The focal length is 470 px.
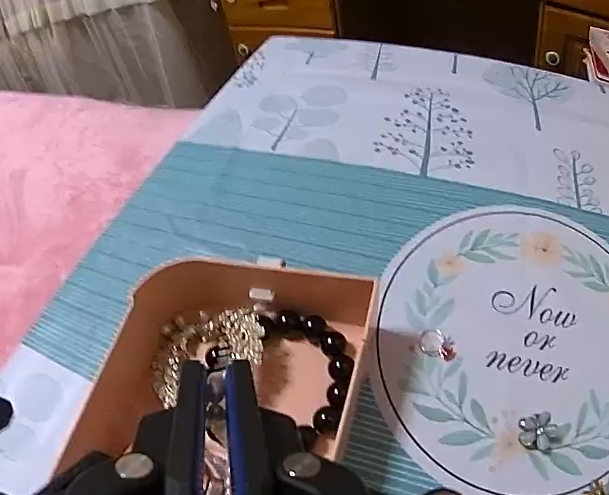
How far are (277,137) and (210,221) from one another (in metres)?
0.107

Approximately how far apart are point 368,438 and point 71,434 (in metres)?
0.153

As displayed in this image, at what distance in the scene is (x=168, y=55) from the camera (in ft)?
4.025

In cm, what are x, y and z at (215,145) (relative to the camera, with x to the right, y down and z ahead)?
(-7.9, -9.3, 40.8)

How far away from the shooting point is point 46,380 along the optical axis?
0.886ft

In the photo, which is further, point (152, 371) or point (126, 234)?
point (126, 234)

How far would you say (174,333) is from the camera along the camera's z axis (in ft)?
0.911

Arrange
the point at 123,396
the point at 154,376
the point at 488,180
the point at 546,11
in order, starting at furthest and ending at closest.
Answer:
the point at 546,11
the point at 488,180
the point at 154,376
the point at 123,396

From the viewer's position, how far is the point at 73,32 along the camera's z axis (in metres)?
1.264

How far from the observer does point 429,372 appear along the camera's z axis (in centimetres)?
25.1

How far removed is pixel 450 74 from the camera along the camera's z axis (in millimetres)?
438

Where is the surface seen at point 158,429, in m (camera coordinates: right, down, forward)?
(-0.030, 0.040, 0.091)

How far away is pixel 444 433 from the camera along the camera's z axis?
8.94 inches

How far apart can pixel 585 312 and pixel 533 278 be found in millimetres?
43

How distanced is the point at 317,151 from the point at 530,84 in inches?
9.48

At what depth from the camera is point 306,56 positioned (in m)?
0.492

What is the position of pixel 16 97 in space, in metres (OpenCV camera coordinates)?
(-0.616, -0.339, 0.841)

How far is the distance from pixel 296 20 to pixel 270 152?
88.2cm

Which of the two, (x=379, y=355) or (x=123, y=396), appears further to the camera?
(x=379, y=355)

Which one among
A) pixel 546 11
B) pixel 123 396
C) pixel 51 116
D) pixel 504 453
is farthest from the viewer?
pixel 546 11

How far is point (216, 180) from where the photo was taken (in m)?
0.377

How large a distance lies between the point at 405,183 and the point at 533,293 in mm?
129

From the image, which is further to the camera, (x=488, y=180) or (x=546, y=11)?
(x=546, y=11)
